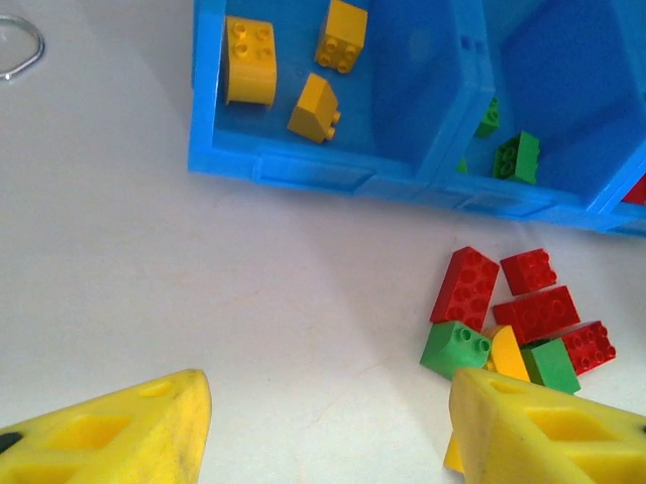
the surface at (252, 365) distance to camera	246 millimeters
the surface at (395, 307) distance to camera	290 millimeters
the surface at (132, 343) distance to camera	228 millimeters
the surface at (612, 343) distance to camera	349 millimeters
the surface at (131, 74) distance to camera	276 millimeters
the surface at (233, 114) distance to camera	287 millimeters
